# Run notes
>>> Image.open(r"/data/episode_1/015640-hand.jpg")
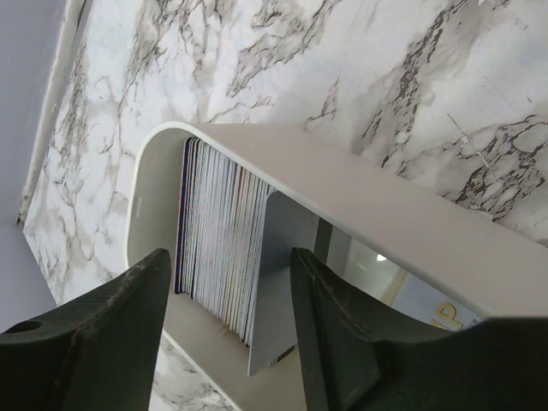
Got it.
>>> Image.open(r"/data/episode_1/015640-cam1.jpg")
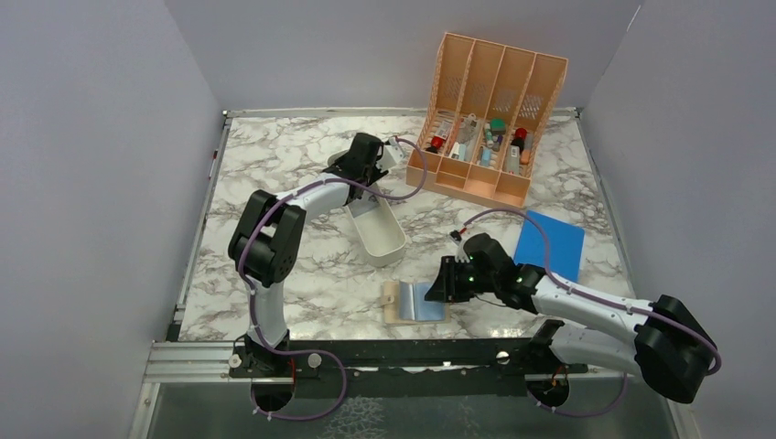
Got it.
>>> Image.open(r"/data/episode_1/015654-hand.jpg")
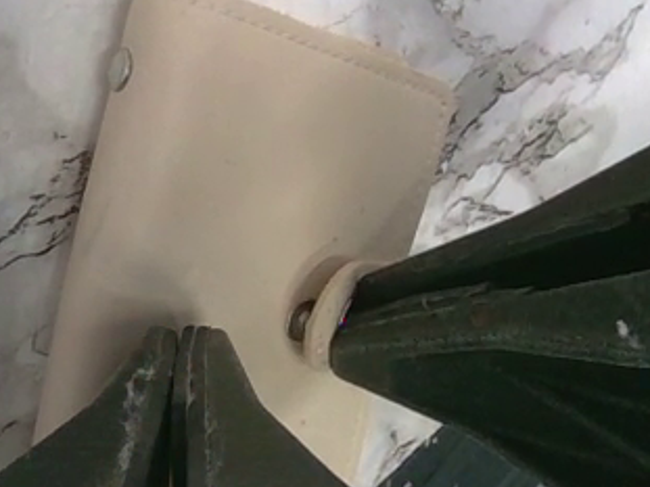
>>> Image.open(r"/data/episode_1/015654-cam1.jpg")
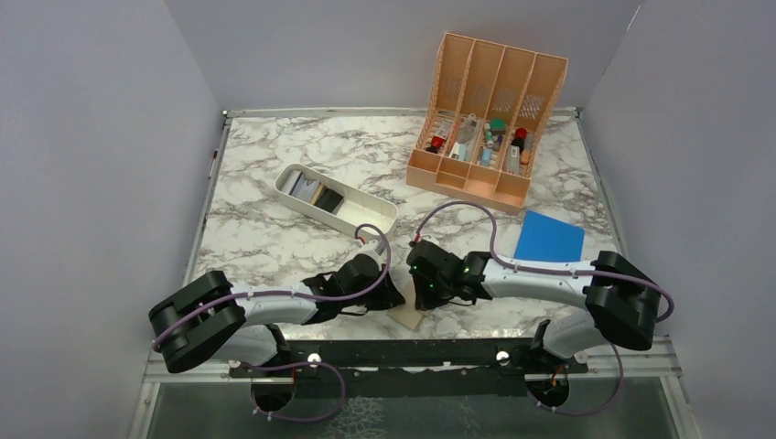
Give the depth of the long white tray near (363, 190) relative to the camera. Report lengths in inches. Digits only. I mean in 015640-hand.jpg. 5.3
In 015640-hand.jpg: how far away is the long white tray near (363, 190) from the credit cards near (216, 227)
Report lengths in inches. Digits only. 2.5
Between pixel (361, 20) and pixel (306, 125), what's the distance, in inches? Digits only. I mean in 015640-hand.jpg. 2.2
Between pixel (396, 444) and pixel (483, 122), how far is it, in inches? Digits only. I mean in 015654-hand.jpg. 3.4
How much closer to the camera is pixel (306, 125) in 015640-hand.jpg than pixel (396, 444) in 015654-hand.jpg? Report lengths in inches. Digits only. 1.5
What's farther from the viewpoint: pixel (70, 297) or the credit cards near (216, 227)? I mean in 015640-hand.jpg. pixel (70, 297)
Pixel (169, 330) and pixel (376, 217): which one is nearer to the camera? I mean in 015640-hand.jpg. pixel (376, 217)
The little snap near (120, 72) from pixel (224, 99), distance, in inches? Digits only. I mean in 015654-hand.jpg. 0.7
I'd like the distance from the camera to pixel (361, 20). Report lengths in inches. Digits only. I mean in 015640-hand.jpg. 6.8
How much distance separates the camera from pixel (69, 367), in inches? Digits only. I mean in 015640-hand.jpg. 2.4
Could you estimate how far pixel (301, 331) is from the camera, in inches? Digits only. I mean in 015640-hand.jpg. 4.9
